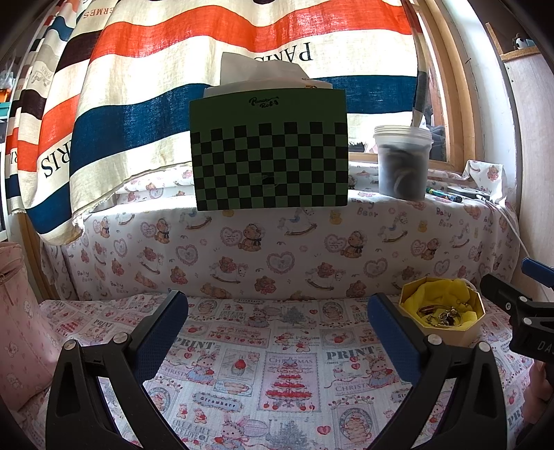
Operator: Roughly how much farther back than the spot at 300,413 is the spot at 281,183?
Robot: 9.5 centimeters
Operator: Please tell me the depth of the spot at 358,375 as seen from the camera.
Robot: 16.1 centimeters
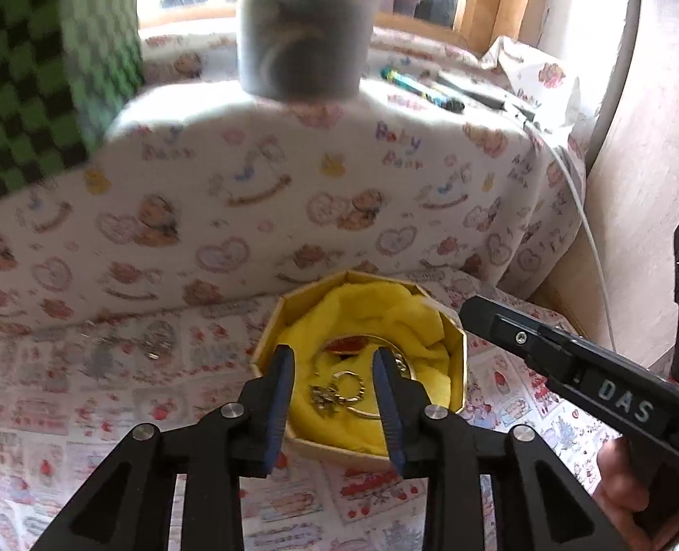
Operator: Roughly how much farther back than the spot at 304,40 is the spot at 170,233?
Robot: 3.8 centimeters
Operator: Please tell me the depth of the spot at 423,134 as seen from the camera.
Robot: 16.1 centimeters
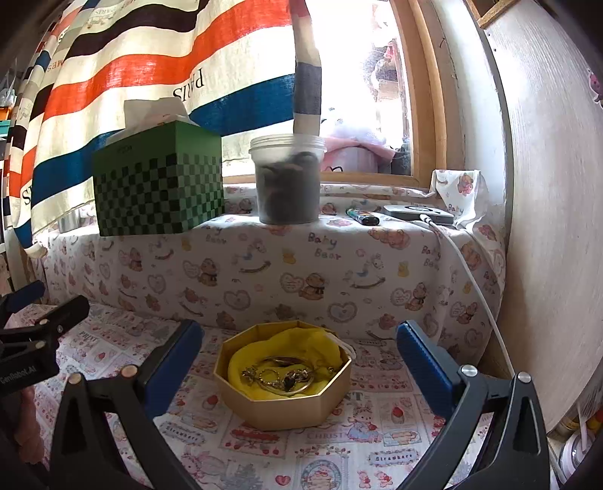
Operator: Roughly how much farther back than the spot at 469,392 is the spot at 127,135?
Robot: 16.9 centimeters
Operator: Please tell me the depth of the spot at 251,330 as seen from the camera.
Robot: 24.6 centimeters
